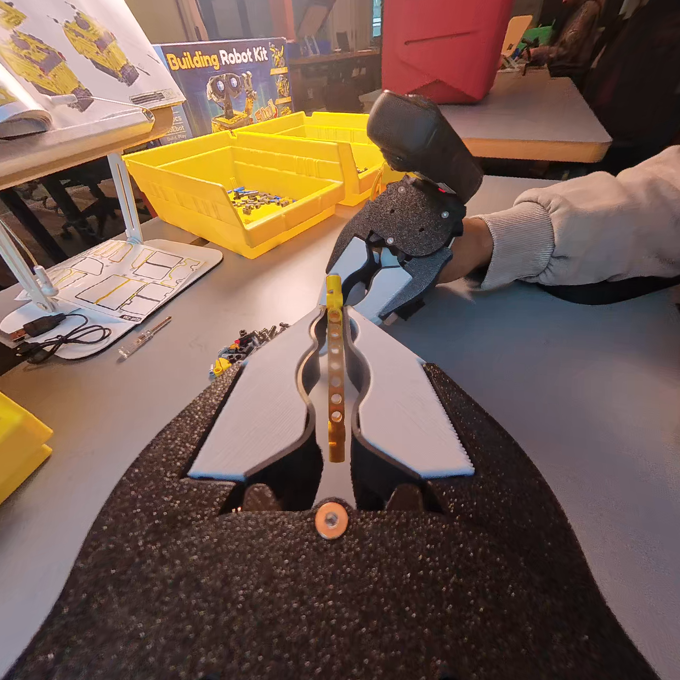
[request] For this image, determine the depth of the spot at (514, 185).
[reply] approximately 54.2 cm
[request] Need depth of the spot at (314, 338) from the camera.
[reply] approximately 11.0 cm
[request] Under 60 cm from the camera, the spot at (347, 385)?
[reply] yes
